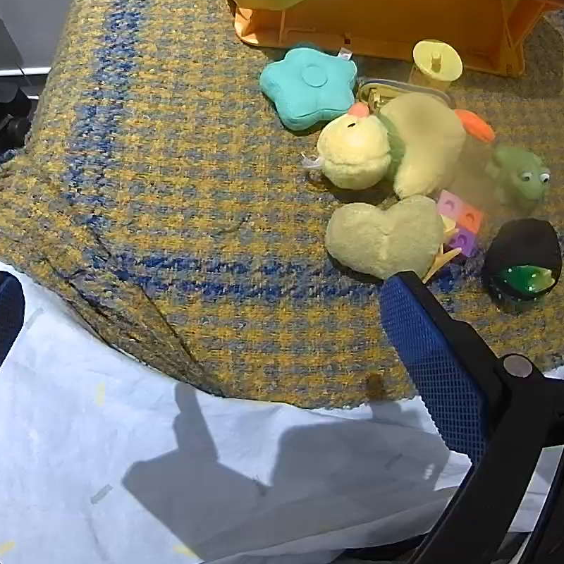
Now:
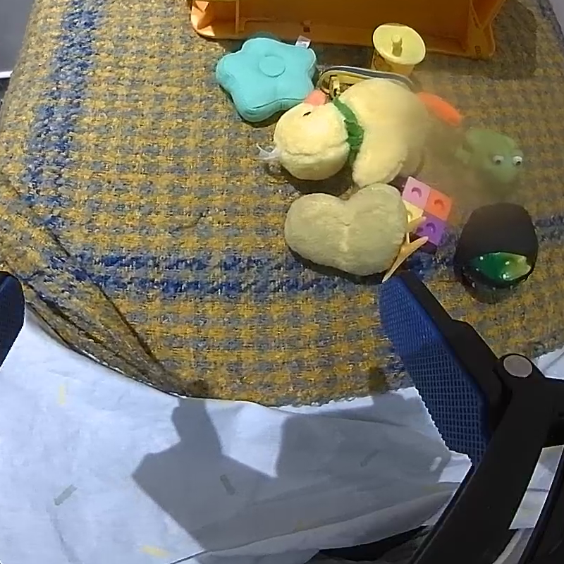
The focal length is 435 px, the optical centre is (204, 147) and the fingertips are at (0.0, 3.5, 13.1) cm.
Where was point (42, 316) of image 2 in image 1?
[83, 315]
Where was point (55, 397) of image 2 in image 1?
[93, 397]
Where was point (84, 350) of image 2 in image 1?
[125, 350]
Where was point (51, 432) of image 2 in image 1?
[88, 432]
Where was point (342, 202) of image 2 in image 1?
[381, 213]
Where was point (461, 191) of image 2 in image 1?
[490, 205]
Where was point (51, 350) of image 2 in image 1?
[92, 349]
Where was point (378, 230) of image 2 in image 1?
[415, 241]
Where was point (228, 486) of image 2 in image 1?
[261, 486]
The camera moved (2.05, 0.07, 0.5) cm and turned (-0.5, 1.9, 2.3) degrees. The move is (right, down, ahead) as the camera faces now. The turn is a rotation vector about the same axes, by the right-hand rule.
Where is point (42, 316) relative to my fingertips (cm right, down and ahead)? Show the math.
In image 1: (83, 315)
Lens distortion: too large to triangulate
Depth by eye ≈ 23.4 cm
Right of the camera ≈ -9.7 cm
Down from the camera ≈ 10.1 cm
From the fingertips = (right, down, depth) − fingertips = (-9.7, 10.1, 23.4) − (0.0, 3.5, 13.1) = (-9.7, 6.6, 10.3) cm
Between the fingers? no
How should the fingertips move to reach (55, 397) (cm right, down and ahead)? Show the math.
In image 1: (93, 397)
Lens distortion: too large to triangulate
Depth by eye ≈ 19.7 cm
Right of the camera ≈ -8.0 cm
Down from the camera ≈ 13.5 cm
From the fingertips = (right, down, depth) − fingertips = (-8.0, 13.5, 19.7) − (0.0, 3.5, 13.1) = (-8.0, 10.0, 6.6) cm
Between the fingers? no
